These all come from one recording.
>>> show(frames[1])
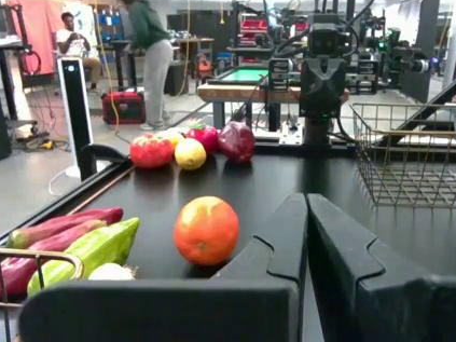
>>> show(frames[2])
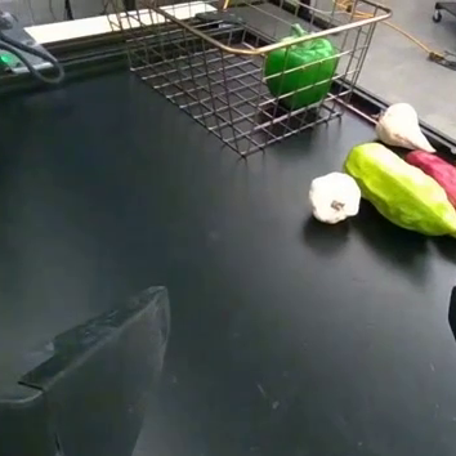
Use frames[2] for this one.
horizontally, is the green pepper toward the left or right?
right
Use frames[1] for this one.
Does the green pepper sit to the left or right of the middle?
left
